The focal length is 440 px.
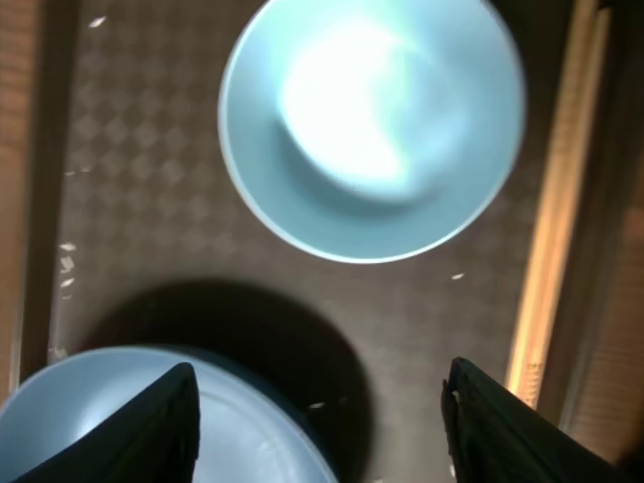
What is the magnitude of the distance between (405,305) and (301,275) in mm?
57

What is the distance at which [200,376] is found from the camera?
0.237 metres

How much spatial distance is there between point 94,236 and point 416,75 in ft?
0.649

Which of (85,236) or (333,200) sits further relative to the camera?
(85,236)

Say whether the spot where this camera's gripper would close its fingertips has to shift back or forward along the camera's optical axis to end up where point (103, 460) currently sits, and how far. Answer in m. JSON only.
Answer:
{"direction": "back", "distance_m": 0.038}

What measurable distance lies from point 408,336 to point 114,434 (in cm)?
18.5

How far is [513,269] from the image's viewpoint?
220mm

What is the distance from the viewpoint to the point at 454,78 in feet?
0.679

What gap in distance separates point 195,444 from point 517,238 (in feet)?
0.595

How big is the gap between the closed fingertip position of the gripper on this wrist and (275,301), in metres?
0.145

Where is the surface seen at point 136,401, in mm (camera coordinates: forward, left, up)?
(74, 32, -28)

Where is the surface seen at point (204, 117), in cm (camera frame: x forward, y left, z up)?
(23.3, 6.3, 6.7)

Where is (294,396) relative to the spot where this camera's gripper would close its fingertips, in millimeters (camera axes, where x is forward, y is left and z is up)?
(147, 13, -52)

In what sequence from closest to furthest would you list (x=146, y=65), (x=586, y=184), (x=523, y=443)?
(x=523, y=443) → (x=586, y=184) → (x=146, y=65)

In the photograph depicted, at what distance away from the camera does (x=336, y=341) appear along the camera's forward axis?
0.236 metres

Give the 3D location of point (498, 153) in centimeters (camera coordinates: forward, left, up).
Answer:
(17.7, -7.1, 3.6)

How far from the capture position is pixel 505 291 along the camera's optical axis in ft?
0.727

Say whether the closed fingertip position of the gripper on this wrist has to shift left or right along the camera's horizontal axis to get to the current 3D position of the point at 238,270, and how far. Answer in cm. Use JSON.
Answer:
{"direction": "left", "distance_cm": 4.4}

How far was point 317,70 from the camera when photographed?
218mm

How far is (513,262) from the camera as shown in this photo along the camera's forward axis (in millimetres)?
220

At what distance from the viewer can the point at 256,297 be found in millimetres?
239

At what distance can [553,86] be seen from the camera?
20.9 cm

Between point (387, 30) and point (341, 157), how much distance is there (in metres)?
0.064

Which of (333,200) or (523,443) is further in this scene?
(333,200)

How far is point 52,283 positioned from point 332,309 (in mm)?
168

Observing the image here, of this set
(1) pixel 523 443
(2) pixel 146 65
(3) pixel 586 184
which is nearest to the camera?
(1) pixel 523 443

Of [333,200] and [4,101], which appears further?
[4,101]
